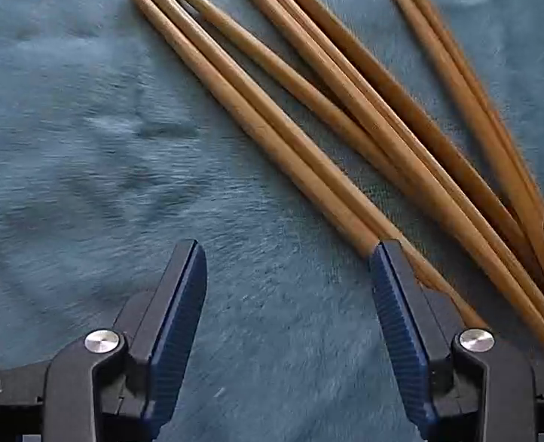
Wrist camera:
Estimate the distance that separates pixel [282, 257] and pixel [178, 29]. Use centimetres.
Straight-line distance, pixel [282, 257] to pixel [178, 29]: 9.8 centimetres.
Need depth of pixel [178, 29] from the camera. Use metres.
Seen from the camera, pixel [178, 29] lies at a depth of 0.169 metres.
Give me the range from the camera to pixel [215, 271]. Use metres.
Pixel [215, 271] appears at a camera distance of 0.144 metres.
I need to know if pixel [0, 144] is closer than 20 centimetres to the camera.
yep
